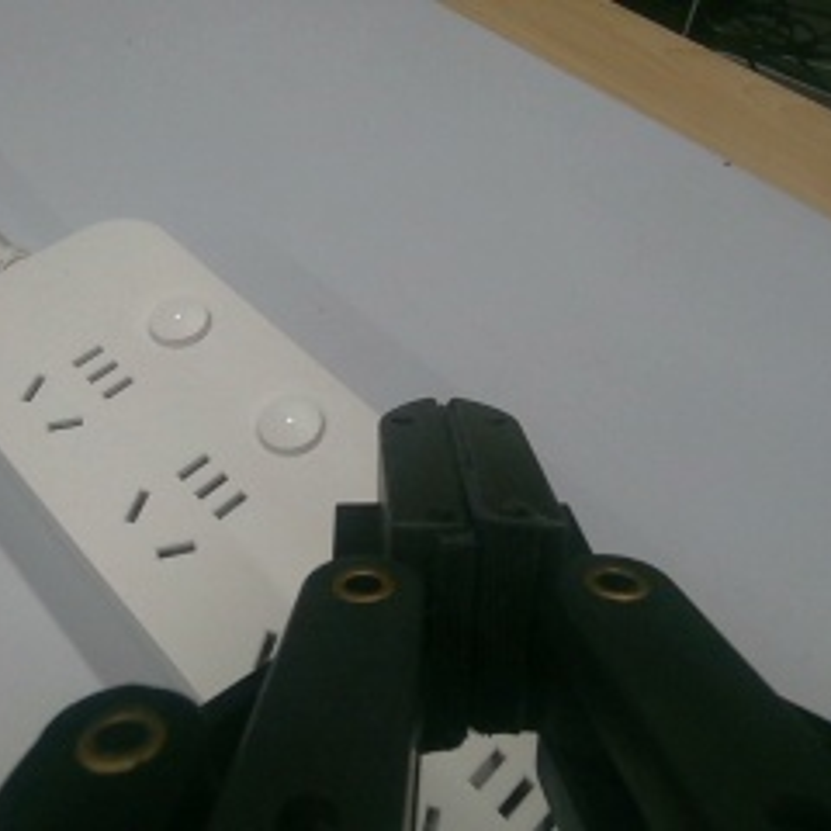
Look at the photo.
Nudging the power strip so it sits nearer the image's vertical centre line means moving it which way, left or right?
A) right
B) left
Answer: A) right
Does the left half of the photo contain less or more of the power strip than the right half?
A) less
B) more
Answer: B) more
